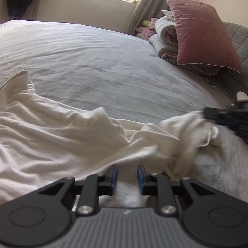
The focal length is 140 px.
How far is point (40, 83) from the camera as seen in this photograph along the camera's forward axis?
0.263 m

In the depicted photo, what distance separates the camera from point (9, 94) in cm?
19.1

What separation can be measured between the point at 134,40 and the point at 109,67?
30.80 inches

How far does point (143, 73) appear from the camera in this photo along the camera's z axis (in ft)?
1.575

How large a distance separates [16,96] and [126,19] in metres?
2.291

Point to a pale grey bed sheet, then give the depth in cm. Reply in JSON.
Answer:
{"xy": [89, 56], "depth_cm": 45.2}

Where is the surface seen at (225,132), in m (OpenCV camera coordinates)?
(0.349, 0.023, 0.399)

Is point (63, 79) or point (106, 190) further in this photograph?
point (63, 79)

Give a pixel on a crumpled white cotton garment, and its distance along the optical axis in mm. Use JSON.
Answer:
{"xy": [52, 141], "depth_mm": 178}

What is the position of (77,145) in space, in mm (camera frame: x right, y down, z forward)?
(-64, 29, 185)

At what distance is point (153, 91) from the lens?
0.401 m

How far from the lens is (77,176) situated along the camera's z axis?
0.158 metres

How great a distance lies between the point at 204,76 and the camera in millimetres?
870

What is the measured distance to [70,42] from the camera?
544 millimetres

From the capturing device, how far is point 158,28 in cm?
87.3

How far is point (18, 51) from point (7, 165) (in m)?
0.454

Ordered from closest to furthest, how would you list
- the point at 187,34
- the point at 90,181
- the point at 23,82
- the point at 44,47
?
the point at 90,181 → the point at 23,82 → the point at 44,47 → the point at 187,34

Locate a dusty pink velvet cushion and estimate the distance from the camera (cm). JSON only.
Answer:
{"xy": [202, 36], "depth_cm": 59.4}

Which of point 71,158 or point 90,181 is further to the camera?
point 71,158

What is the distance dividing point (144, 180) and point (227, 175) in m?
0.270
